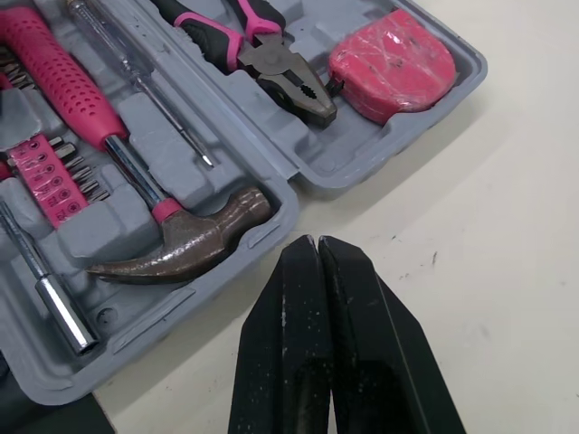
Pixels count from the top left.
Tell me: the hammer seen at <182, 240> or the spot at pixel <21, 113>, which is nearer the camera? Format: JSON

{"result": "hammer seen at <182, 240>"}

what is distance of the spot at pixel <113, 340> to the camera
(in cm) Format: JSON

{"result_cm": 12}

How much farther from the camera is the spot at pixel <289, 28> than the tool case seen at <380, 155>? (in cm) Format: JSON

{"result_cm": 4}

